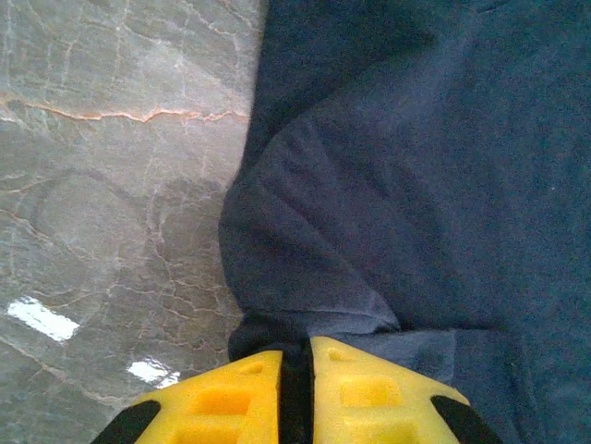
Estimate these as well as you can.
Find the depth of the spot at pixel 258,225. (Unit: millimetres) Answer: 148 mm, roughly.
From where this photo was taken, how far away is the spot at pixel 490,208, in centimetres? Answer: Maybe 19.2 cm.
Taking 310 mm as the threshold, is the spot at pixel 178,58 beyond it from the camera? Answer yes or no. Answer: no
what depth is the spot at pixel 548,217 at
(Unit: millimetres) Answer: I'd estimate 203 mm.
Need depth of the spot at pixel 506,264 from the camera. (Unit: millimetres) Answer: It's roughly 195 mm from the lens.
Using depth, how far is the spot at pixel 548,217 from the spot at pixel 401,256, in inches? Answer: It comes to 3.9 in.
